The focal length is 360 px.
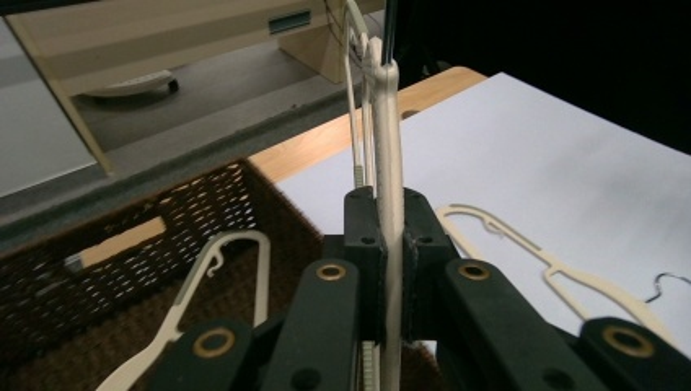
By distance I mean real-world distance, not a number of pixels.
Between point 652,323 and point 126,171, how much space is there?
61.12 inches

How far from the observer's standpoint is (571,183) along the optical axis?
0.512m

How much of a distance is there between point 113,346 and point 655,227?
0.642m

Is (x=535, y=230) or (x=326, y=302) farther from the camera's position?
(x=535, y=230)

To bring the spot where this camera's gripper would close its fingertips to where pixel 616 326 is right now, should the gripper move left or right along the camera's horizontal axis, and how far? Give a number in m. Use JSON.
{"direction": "right", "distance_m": 0.034}

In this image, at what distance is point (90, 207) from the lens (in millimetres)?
1274

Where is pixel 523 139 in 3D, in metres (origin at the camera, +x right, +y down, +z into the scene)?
(0.294, -0.093, 0.581)

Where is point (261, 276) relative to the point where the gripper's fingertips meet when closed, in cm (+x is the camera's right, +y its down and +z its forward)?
(-9.8, 7.7, 25.6)

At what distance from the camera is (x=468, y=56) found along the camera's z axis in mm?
1407

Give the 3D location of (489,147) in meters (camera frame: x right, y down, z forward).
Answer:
(0.230, -0.077, 0.565)

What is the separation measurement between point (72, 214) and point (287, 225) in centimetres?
130.4

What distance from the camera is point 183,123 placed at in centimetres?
158.5

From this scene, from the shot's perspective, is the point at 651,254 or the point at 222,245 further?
the point at 651,254

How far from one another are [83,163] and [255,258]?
3.978 ft

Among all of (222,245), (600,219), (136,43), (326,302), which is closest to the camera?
(326,302)

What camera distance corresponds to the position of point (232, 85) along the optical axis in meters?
1.825

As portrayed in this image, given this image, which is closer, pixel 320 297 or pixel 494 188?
pixel 320 297

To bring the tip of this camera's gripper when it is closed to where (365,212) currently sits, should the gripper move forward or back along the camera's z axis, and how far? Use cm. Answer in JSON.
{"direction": "back", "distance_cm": 1.9}

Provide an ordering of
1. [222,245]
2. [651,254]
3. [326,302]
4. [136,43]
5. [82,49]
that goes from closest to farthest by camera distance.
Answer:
[326,302] → [222,245] → [651,254] → [82,49] → [136,43]

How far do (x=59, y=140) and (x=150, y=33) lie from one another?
471 mm

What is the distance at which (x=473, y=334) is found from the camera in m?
0.058

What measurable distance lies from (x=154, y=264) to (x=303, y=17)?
4.759 ft

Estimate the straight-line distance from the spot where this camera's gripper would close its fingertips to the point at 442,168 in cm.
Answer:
43.5

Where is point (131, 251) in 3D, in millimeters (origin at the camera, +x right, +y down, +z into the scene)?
(-200, 52, 328)

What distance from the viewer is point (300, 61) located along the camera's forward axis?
2.019m

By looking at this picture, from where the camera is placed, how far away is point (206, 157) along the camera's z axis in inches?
57.67

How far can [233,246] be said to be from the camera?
1.336ft
